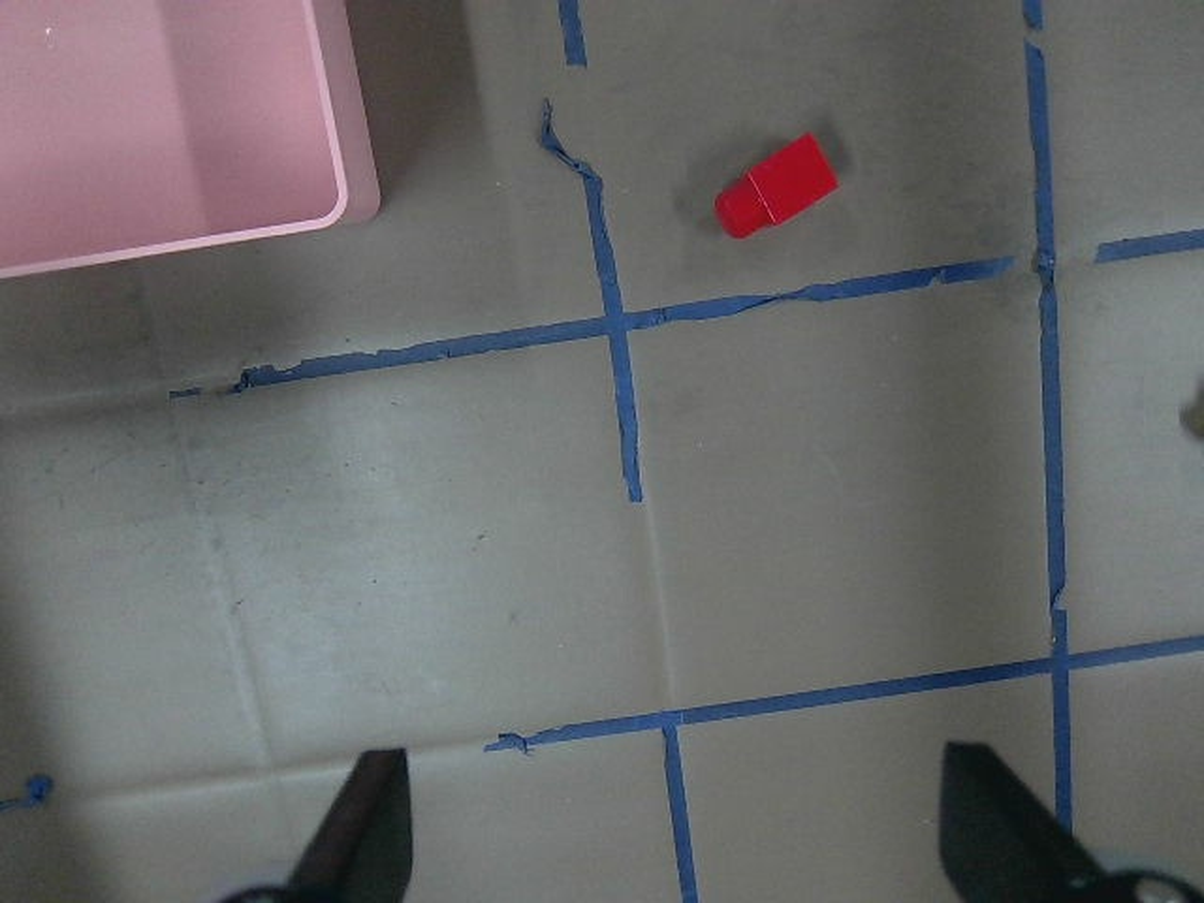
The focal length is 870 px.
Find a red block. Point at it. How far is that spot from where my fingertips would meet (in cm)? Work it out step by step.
Where the fingertips would meet: at (670, 766), depth ≈ 16.0 cm
Red block: at (777, 185), depth ≈ 43.6 cm
Forward = object depth − fingertip depth = 43.6 − 16.0 = 27.6 cm
Right of the fingertips ≈ 7.4 cm
Down from the fingertips ≈ -19.0 cm
Distance = √(forward² + right² + down²) = √(27.6² + 7.4² + (-19.0)²) = 34.3 cm
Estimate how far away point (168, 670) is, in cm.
51.9
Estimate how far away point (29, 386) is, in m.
0.483
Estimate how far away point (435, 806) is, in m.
0.539
